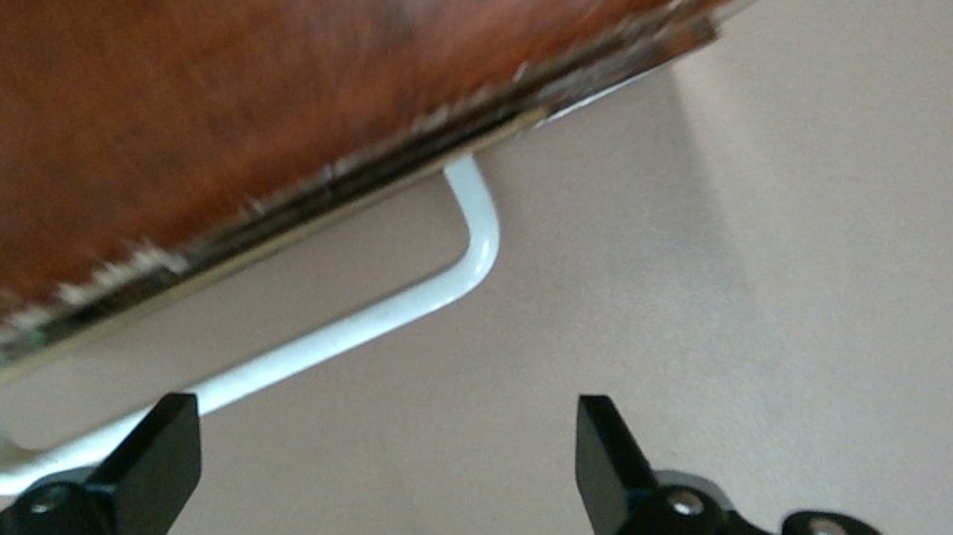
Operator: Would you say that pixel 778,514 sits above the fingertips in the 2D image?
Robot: No.
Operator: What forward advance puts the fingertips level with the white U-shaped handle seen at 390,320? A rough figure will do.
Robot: 148 mm.
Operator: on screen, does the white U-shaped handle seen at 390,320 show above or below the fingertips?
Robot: Above.
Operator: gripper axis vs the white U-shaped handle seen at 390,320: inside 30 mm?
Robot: Yes.
